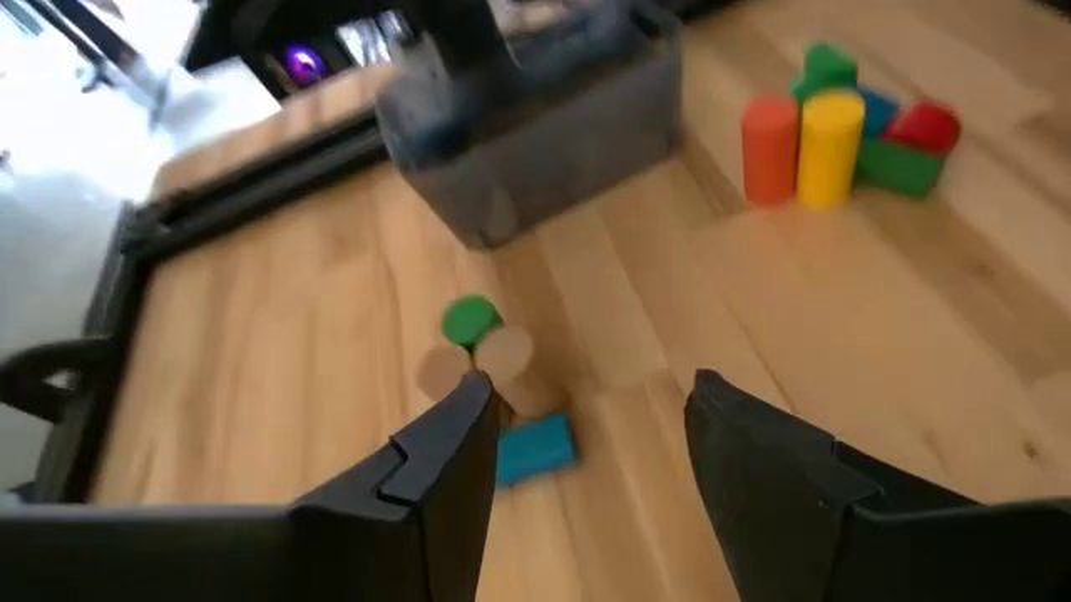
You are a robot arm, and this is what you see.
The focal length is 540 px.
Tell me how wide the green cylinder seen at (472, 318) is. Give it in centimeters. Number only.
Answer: 3
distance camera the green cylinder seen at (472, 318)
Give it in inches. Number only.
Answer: 12
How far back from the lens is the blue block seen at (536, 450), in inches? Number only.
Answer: 11
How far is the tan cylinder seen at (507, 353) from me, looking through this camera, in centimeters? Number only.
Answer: 28
